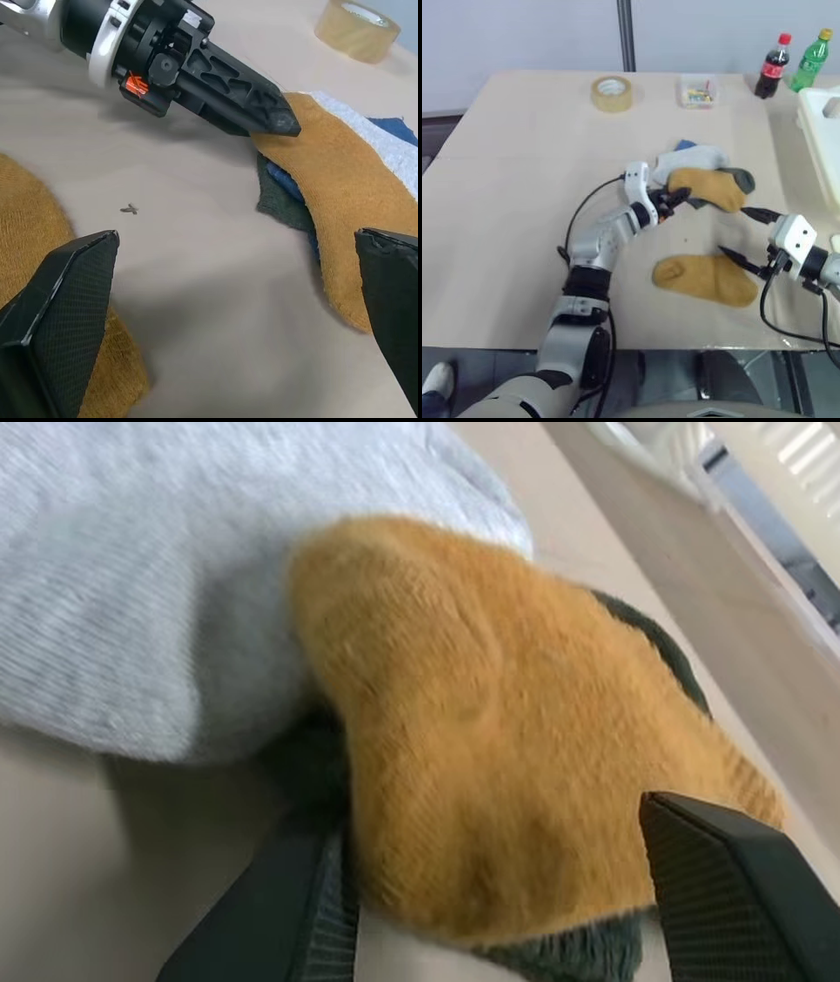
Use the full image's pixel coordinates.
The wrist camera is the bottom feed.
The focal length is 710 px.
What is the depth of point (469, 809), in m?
0.10
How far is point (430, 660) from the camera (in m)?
0.10
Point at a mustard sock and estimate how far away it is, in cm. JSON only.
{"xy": [493, 761], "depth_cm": 10.2}
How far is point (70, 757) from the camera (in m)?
0.09
